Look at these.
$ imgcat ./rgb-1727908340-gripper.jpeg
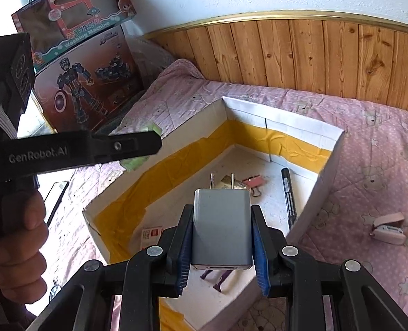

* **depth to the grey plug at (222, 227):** 102 mm
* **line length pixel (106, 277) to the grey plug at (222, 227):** 60 mm
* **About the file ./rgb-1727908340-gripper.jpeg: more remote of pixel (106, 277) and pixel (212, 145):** pixel (212, 145)
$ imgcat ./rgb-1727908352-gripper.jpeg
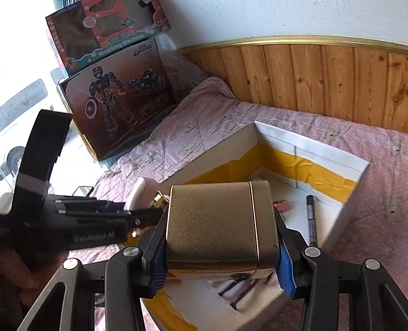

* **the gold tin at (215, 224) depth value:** 96 mm
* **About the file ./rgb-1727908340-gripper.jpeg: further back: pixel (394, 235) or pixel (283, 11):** pixel (283, 11)
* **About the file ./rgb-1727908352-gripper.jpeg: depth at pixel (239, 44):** 598 mm
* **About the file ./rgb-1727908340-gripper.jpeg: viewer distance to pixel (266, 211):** 317 mm
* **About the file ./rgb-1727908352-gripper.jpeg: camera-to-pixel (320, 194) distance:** 327 mm
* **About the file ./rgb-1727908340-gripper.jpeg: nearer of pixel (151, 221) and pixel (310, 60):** pixel (151, 221)
